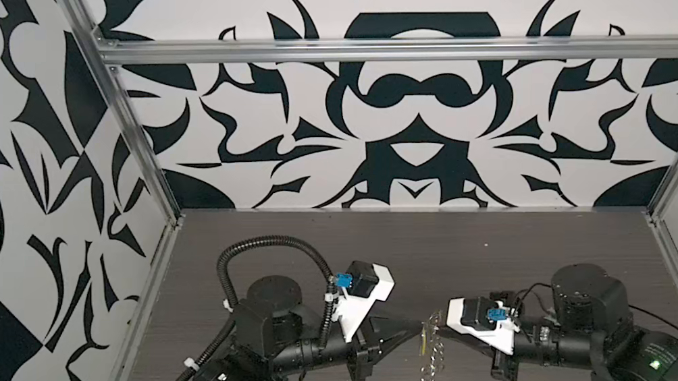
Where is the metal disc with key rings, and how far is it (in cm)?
(431, 361), 65.0 cm
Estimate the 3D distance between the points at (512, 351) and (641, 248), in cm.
77.8
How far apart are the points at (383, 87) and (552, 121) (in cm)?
37.0
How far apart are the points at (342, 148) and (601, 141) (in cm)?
57.5
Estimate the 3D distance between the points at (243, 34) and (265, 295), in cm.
62.5
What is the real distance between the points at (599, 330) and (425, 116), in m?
0.699
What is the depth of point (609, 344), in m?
0.516
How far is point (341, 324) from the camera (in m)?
0.605
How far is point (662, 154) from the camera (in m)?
1.159
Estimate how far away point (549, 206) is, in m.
1.272
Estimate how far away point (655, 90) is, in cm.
103.3
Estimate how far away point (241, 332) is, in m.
0.534
